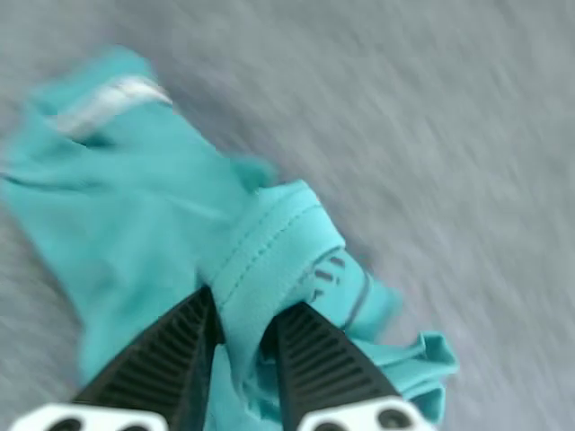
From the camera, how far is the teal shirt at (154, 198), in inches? Somewhere near 7.0 in.
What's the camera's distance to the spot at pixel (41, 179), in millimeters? Its depth is about 181 mm.
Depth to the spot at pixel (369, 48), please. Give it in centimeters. 23.3 cm or so.
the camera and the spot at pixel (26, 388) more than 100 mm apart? yep
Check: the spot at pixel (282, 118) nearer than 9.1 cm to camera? nope
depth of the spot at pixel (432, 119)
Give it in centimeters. The camera is 22.7 cm from the spot at pixel (432, 119).
